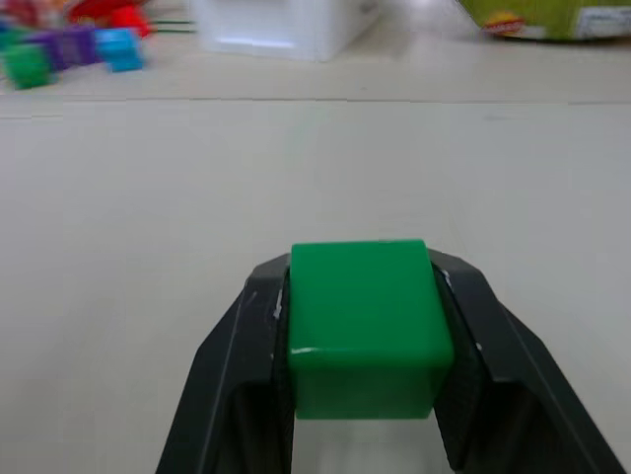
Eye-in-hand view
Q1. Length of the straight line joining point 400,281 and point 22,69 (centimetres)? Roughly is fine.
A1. 45

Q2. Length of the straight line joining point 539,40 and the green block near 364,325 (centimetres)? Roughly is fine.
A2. 43

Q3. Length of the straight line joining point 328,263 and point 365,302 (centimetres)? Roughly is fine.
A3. 1

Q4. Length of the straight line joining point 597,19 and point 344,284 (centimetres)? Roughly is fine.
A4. 39

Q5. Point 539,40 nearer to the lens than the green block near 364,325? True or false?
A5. False

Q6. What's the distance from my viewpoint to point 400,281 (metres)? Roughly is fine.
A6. 0.07

